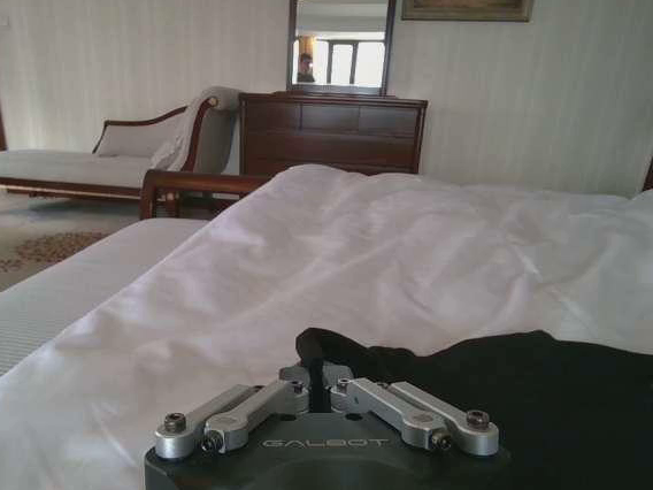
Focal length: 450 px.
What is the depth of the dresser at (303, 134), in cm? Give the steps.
Real size: about 114.5 cm
Edge pixels: (240, 134), (422, 134)
Size in pixels = 422 - 240 = 182 px
Depth = focal length * real size / size in pixels = 450 * 114.5 / 182 = 283.1 cm
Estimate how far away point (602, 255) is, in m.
0.692
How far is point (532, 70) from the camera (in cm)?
297.7
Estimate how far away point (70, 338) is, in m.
0.349
